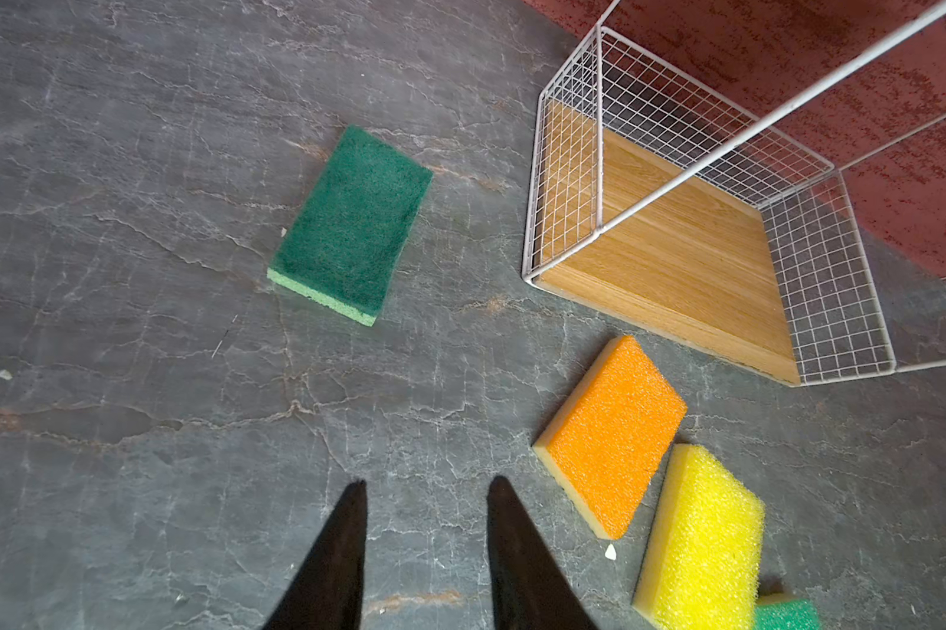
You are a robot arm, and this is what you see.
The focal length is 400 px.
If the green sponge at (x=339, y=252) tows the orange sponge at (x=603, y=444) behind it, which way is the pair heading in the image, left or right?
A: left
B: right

A

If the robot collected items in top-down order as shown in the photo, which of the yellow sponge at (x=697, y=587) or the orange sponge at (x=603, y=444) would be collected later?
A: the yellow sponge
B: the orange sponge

A

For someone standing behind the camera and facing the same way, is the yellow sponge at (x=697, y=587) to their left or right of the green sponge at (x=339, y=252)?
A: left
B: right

B

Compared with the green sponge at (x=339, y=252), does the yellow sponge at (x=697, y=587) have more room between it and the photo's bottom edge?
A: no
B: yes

A

